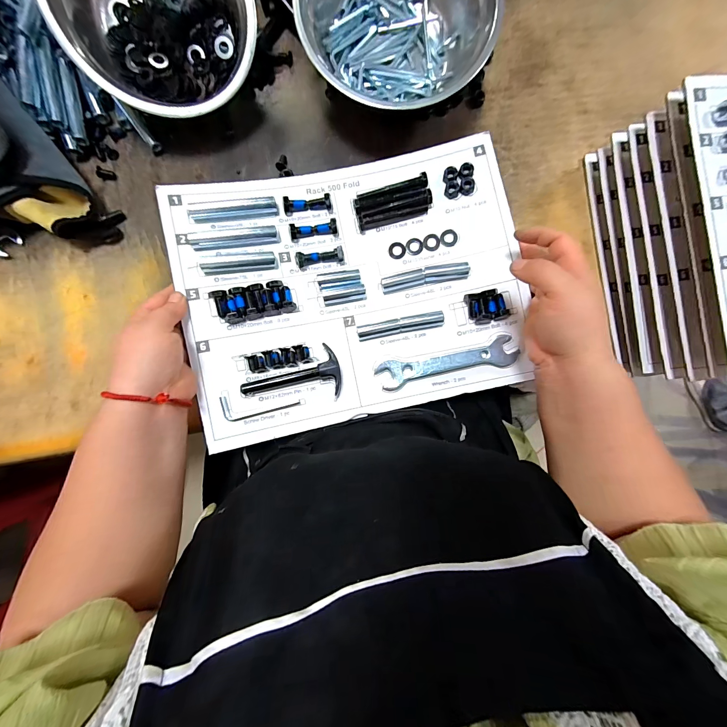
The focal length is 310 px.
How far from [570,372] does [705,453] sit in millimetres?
1518

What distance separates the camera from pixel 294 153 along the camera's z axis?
0.384m

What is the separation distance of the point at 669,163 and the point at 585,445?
30.4 centimetres

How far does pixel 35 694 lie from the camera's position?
5.36 inches

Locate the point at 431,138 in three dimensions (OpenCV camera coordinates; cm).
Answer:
(8.7, -28.7, 39.4)

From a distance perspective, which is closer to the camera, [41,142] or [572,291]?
[572,291]

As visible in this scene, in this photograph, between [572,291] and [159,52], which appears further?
[159,52]

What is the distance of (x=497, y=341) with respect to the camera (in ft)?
1.101

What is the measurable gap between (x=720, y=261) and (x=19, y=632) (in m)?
0.651

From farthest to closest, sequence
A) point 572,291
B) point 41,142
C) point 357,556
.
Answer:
point 41,142 → point 572,291 → point 357,556

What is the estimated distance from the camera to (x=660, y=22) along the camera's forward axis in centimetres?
41.6

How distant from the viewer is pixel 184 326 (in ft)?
1.038

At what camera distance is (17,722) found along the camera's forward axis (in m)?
0.127

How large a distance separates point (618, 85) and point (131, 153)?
0.629 metres

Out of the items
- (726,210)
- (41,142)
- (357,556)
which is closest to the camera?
(357,556)

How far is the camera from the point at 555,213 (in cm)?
40.1

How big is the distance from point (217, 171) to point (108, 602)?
0.436 m

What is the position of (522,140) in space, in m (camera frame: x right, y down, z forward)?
(0.207, -0.291, 0.403)

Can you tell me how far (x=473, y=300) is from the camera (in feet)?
1.106

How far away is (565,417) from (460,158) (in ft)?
0.986

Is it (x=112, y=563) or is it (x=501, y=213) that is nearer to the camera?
(x=112, y=563)

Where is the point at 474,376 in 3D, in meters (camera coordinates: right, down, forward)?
(0.124, 0.015, 0.344)

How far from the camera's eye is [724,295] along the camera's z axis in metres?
0.281
